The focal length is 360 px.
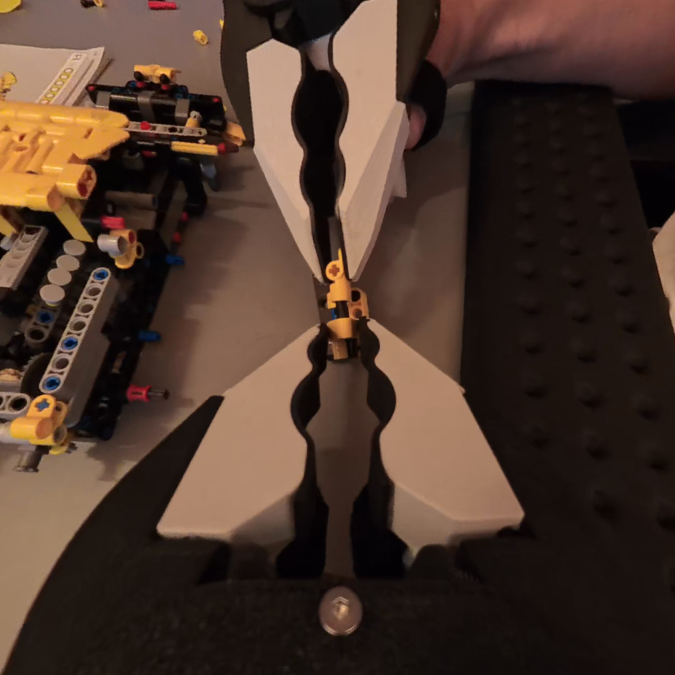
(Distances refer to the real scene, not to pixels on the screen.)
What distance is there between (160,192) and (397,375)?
0.647 ft

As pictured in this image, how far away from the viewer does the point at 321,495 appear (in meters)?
0.149

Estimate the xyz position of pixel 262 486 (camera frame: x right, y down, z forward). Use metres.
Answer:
(-0.015, 0.030, 0.070)

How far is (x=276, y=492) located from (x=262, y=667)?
2.8 cm

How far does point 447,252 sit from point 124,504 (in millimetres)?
200

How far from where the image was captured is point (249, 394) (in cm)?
9.5

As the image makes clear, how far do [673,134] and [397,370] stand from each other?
0.388 m

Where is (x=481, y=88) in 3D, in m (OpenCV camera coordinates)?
(0.108, -0.182, 0.279)

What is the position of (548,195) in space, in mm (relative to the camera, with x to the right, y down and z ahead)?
(124, -81, 214)

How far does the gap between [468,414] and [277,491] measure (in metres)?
0.048

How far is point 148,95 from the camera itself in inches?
9.46

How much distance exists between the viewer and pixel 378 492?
76 millimetres

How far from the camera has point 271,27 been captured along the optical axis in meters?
0.163

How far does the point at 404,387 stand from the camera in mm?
97

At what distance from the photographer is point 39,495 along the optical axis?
14.9 cm

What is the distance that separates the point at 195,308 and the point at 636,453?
212mm

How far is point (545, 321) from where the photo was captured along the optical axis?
0.170 metres

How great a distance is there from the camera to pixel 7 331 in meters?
0.154
